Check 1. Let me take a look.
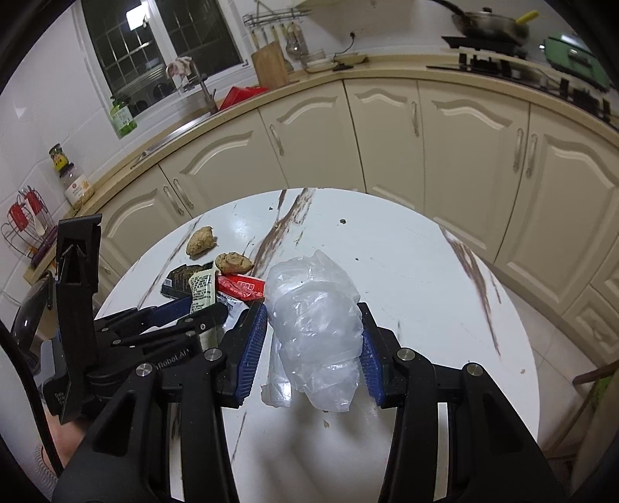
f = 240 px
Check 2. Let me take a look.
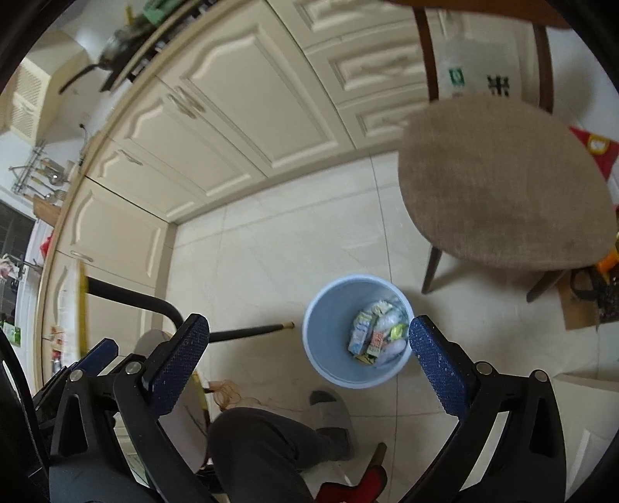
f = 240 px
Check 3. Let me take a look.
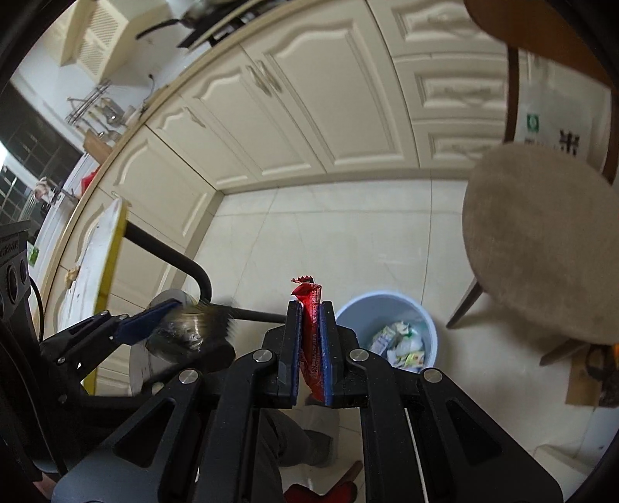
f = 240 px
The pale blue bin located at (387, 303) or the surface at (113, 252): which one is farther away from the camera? the pale blue bin located at (387, 303)
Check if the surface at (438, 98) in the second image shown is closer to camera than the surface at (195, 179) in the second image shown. yep
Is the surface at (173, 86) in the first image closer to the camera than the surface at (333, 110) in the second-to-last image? nope
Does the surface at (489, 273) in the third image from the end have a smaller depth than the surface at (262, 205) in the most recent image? yep
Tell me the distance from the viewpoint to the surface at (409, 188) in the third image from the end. 1016 millimetres
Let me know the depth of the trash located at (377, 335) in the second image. 641 millimetres
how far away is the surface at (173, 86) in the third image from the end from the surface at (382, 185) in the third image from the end 1374 millimetres
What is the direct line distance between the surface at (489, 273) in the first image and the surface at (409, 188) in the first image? 961 millimetres
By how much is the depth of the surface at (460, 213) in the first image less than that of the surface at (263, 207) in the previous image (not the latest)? 287 millimetres
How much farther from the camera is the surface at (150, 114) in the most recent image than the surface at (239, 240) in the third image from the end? 594 millimetres
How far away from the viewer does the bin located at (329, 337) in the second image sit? 617 millimetres
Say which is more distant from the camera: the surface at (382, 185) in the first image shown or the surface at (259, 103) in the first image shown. the surface at (382, 185) in the first image shown
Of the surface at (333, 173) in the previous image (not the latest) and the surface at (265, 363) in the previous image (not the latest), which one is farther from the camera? the surface at (333, 173) in the previous image (not the latest)
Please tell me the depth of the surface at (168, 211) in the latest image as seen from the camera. 1185 millimetres
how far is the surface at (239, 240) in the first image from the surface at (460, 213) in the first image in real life 898 millimetres
